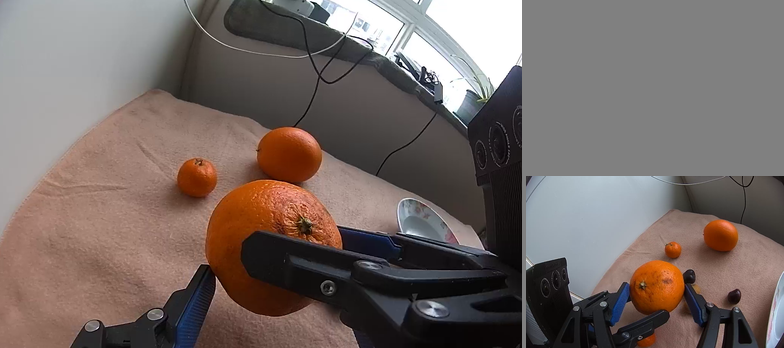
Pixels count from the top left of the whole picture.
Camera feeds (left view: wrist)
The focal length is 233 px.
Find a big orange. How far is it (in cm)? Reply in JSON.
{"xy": [249, 213], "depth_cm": 10.0}
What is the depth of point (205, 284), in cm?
9.8
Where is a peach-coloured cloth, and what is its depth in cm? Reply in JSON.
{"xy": [91, 220], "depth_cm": 14.2}
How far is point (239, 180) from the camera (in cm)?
24.3
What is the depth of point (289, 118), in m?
0.46
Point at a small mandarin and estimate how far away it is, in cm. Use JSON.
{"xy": [197, 177], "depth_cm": 19.2}
